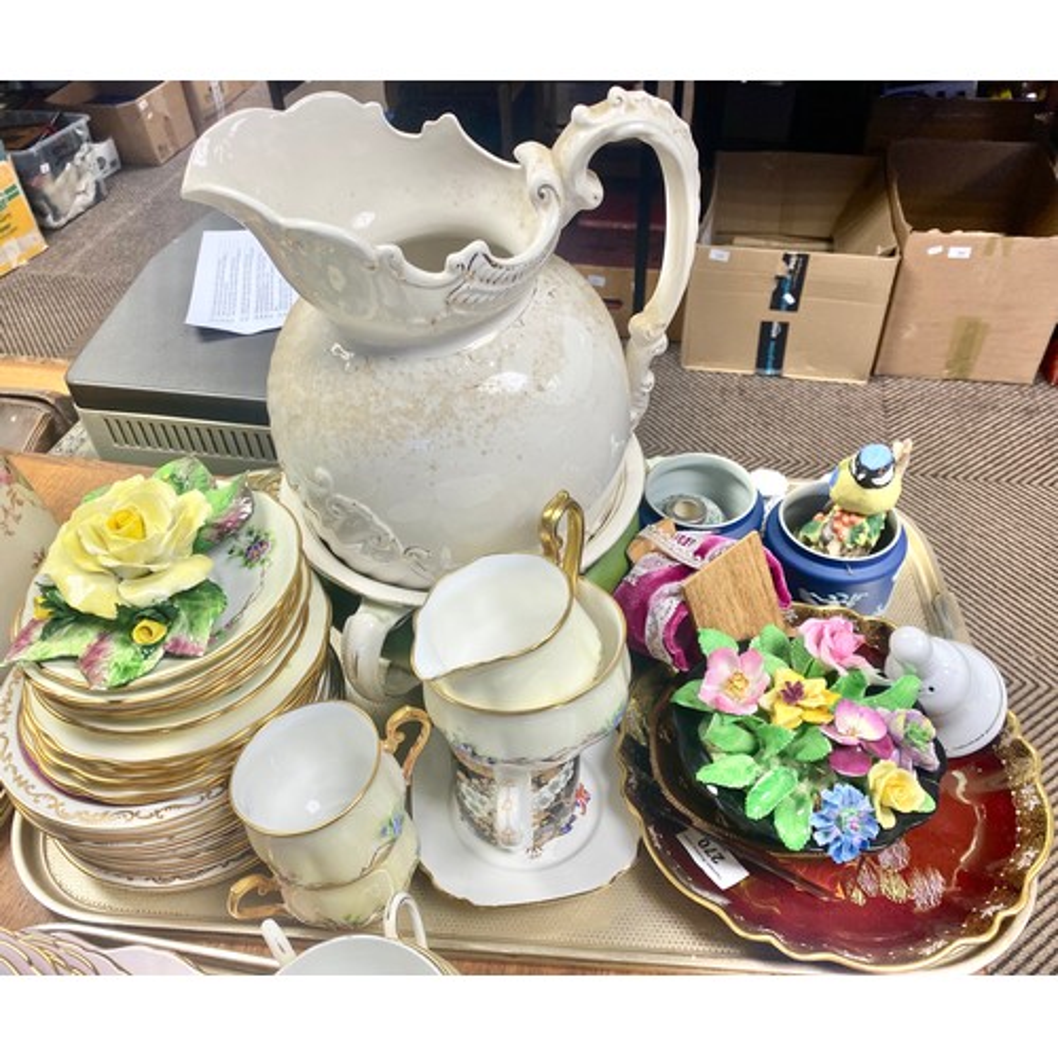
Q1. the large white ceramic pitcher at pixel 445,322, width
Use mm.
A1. I'd say 252 millimetres.

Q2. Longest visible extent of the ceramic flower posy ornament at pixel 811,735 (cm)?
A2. I'd put the ceramic flower posy ornament at pixel 811,735 at 15.8 centimetres.

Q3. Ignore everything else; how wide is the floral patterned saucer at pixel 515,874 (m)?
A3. Approximately 0.126 metres.

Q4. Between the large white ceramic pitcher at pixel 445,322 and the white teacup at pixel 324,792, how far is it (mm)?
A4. I'd say 269 millimetres.

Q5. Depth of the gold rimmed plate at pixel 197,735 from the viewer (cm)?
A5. About 78.9 centimetres from the camera.

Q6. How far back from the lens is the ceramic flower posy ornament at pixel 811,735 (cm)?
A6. Depth: 79.4 centimetres.

